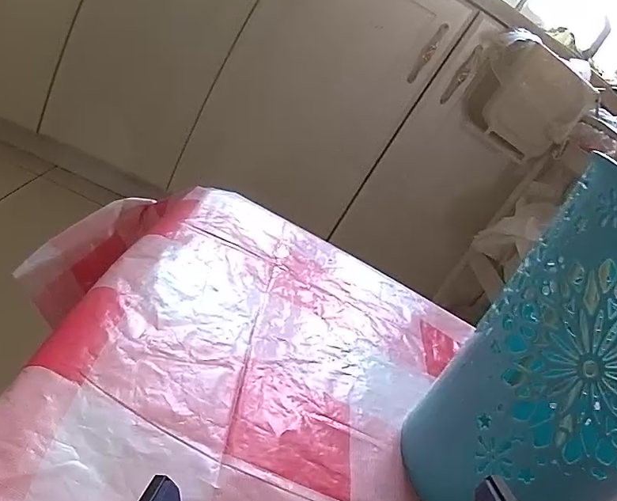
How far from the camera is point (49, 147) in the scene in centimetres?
104.5

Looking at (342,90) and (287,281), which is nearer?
(287,281)

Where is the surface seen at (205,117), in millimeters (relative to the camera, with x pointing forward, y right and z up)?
(991, -214, 286)

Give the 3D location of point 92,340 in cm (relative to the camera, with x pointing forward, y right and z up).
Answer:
(17.3, -8.3, -3.2)

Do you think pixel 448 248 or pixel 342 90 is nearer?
pixel 342 90

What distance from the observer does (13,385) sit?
13.9cm

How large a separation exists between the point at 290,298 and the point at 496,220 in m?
0.81

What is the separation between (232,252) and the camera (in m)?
0.28

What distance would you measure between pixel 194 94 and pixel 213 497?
3.104 feet

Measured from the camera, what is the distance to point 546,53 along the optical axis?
724 millimetres

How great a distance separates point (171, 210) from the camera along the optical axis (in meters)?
0.29

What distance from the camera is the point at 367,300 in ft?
1.03

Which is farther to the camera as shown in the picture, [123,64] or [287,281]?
[123,64]

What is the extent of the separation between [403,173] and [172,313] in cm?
84.4

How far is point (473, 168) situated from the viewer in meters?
0.96

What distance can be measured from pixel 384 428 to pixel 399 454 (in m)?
0.01

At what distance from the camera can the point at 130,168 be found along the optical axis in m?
1.06
